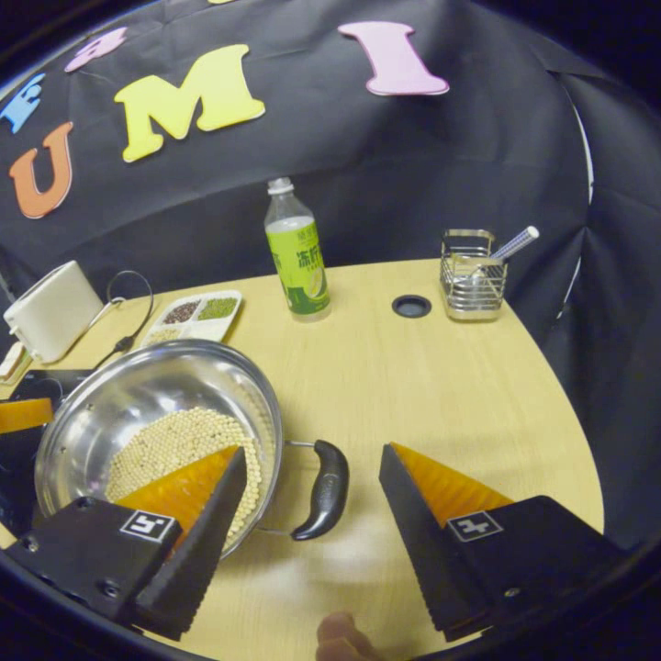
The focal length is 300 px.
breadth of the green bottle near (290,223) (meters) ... 0.061
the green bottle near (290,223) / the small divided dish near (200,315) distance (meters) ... 0.247
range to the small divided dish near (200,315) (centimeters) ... 48.1
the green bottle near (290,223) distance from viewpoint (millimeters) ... 331
